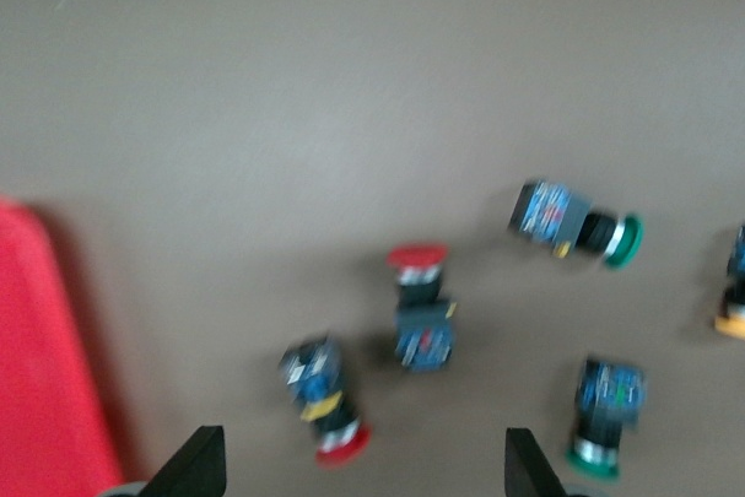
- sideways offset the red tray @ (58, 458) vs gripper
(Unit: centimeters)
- Looks like 22.9 cm to the left.
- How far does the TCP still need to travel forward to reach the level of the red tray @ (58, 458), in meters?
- I'd say 0.161 m.
